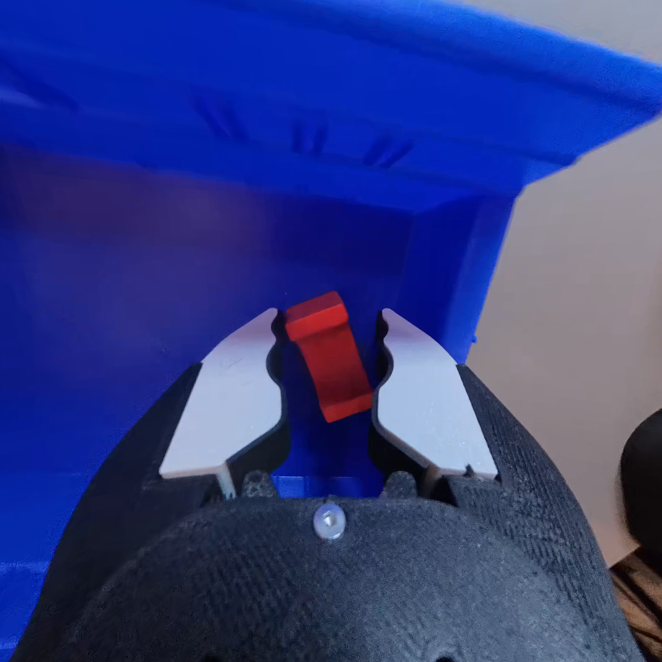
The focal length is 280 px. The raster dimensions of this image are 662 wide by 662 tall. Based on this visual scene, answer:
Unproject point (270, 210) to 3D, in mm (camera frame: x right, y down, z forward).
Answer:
(-31, -61, 140)

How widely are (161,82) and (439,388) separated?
10.3 centimetres

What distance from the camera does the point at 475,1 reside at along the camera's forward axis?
0.12 meters

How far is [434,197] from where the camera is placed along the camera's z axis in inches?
4.70

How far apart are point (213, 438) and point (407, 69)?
0.09m

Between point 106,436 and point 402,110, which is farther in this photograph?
point 106,436

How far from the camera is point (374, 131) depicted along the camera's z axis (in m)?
0.07

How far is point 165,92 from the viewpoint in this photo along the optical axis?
6.5 centimetres

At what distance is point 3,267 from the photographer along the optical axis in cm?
13.4

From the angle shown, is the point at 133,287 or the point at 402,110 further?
the point at 133,287

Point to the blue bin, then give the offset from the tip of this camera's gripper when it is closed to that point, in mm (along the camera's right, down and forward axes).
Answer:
(179, 250), offset (-77, -32, -3)

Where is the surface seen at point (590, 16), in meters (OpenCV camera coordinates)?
(0.121, -0.147, 0.129)

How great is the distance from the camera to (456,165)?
8.5 centimetres

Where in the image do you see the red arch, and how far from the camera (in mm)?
(328, 358), 135 mm

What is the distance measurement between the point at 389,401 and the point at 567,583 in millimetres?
46

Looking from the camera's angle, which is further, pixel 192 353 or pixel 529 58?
pixel 192 353

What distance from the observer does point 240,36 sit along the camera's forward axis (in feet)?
0.15

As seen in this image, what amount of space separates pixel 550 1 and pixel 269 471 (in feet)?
0.74

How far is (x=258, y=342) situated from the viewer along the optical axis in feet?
0.34
